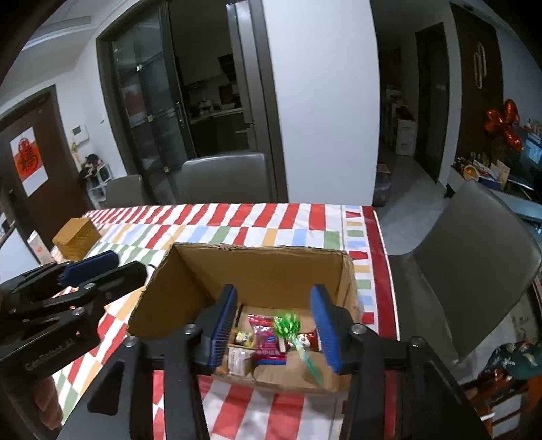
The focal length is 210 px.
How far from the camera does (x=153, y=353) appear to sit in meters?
0.06

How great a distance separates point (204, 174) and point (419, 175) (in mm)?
2669

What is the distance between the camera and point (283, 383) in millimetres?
234

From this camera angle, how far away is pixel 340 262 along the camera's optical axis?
230 mm

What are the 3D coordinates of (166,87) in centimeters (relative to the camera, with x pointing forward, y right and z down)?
(114.7, -82.1, -111.6)

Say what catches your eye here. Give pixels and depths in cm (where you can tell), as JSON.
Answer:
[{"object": "open cardboard box", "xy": [256, 270], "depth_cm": 26.7}, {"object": "woven brown box", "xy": [76, 237]}]

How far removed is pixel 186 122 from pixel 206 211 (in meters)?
1.15

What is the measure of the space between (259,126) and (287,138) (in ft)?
0.96

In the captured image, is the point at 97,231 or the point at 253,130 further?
the point at 253,130

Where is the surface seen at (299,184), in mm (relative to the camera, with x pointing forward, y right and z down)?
(1379, 172, -330)

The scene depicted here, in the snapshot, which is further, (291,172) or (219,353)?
(291,172)

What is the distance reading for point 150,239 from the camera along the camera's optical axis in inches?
21.69

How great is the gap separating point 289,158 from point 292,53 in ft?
2.23

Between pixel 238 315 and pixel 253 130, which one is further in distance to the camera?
pixel 253 130

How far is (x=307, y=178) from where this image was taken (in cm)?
133.9

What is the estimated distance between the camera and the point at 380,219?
5.299 feet

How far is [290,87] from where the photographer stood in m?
0.97

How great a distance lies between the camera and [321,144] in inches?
45.76
